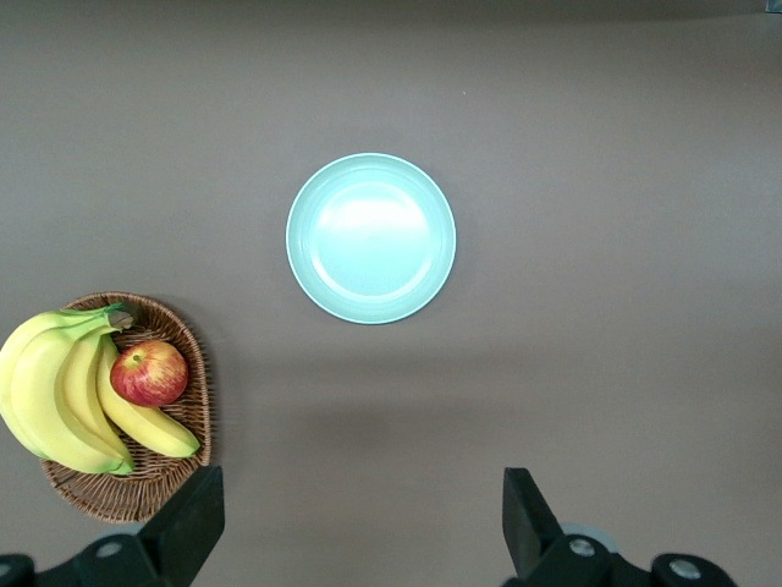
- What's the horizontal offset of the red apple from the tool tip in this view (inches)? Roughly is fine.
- 10 inches to the left.
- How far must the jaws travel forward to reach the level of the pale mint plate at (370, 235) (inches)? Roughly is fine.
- Around 16 inches.
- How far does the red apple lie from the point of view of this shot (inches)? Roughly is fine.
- Around 20 inches.
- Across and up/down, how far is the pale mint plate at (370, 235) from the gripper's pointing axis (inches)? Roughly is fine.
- 1 inch to the left, 4 inches up.
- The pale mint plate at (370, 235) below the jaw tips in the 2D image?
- No.
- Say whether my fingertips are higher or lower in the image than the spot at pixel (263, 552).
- The fingertips are higher in the image.
